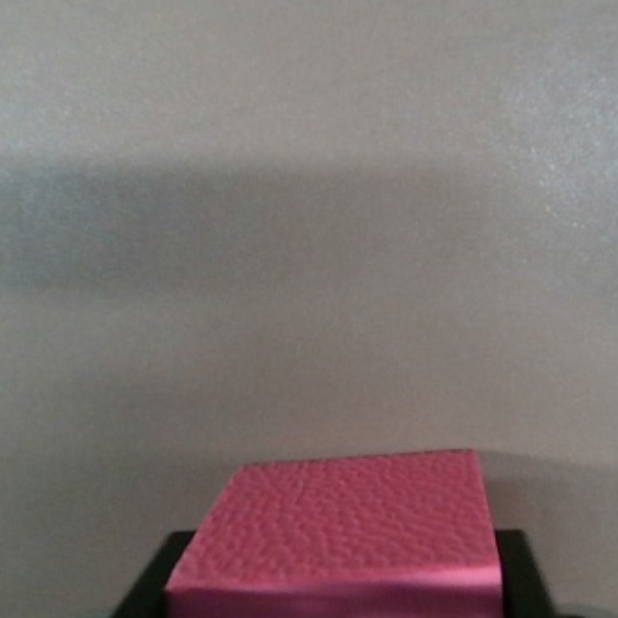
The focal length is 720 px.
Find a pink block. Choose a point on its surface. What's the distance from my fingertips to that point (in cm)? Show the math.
Where the fingertips would meet: at (348, 557), depth: about 16.4 cm
Pink block: at (336, 589), depth: about 12.5 cm
Forward = object depth - fingertip depth = 12.5 - 16.4 = -3.9 cm
Right of the fingertips: about 0.0 cm
Down from the fingertips: about -0.9 cm
Distance = sqrt(forward^2 + right^2 + down^2) = sqrt((-3.9)^2 + 0.0^2 + (-0.9)^2) = 4.0 cm
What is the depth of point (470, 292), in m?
0.17
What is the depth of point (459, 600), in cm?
12.4
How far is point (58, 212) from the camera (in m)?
0.17
